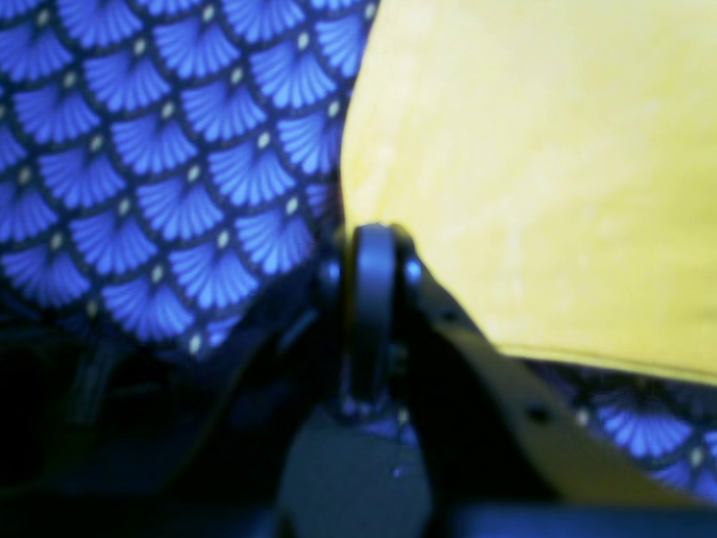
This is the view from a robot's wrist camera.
Input: What is the distance between the camera and point (259,111)? Tell me briefly.
Output: Roughly 15.9 cm.
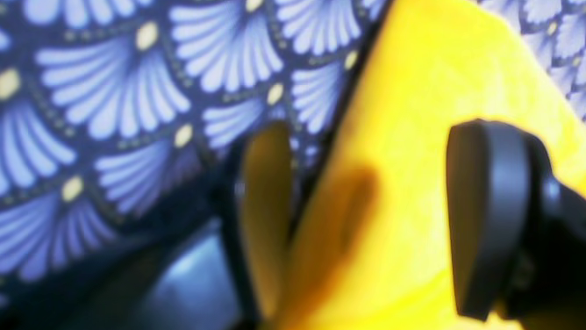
Input: What is the distance between the camera and point (401,304)? Tell me briefly.
Output: Roughly 15.9 cm.
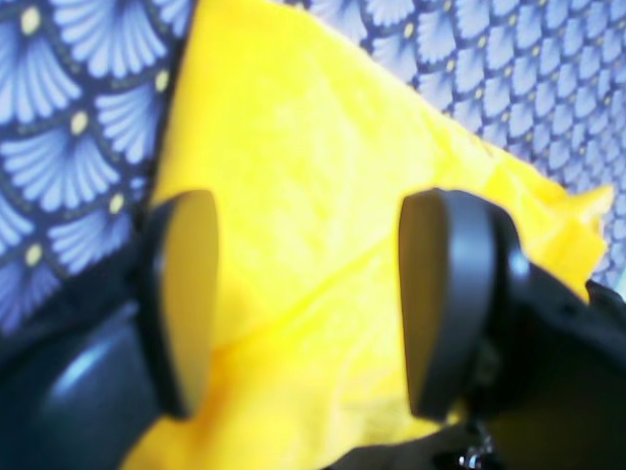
Input: What is the distance between the camera and point (459,68)? Tell me briefly.
Output: Roughly 26.5 cm.
